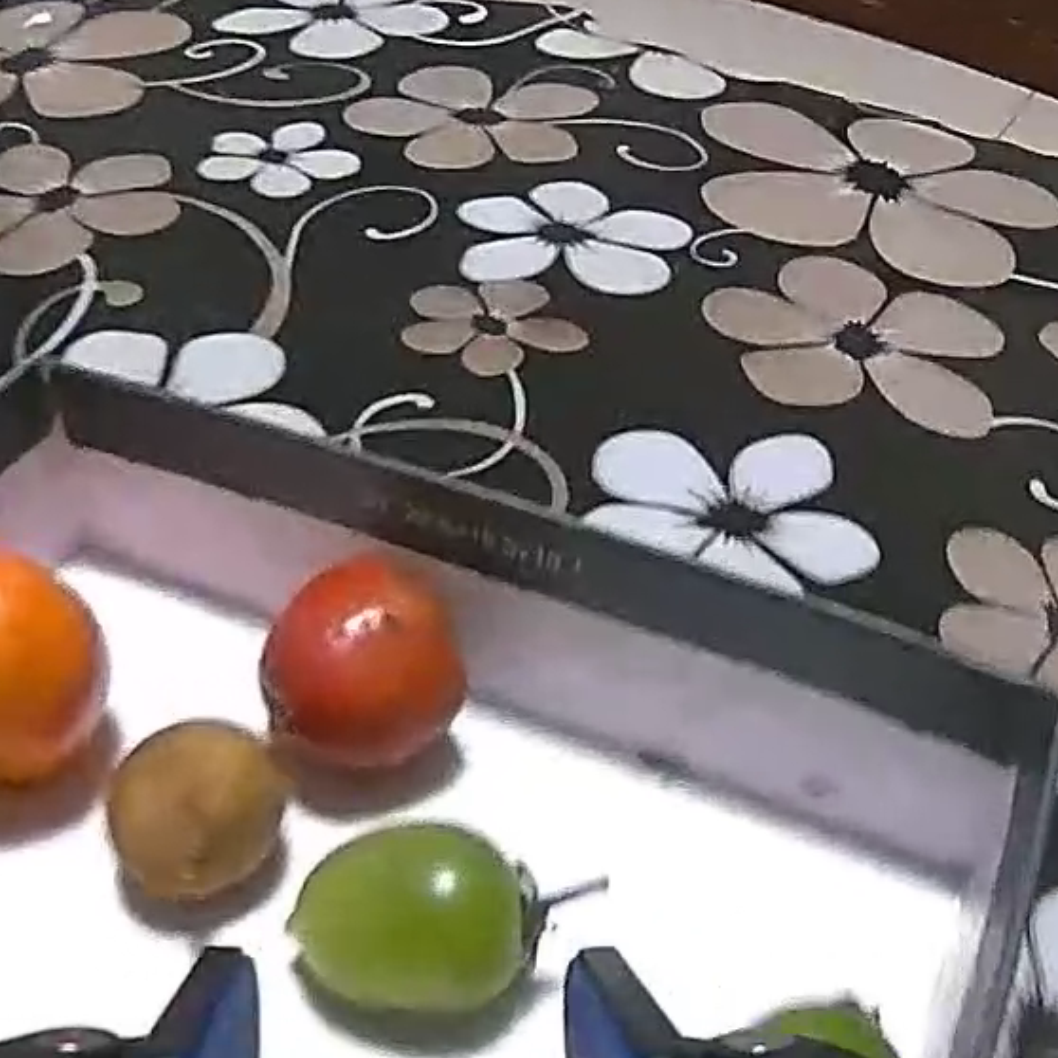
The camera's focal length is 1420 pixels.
Query: Camera distance of the brown fruit near x=200, y=810, in centimetres?
Result: 19.0 cm
Query: Camera distance of the flowered cloth, in centimetres?
Result: 32.0 cm
Query: Camera distance of the green fruit near x=412, y=924, in centimetres?
Result: 17.8 cm
Query: Camera distance of the red fruit near x=364, y=662, in centimetres?
Result: 20.3 cm
Query: narrower than 1.2 cm, the brown fruit near x=200, y=810? Reply YES or NO.
Result: NO
Query: Any idea how wide the red fruit near x=364, y=662 is, in centimetres?
Result: 3.1 cm
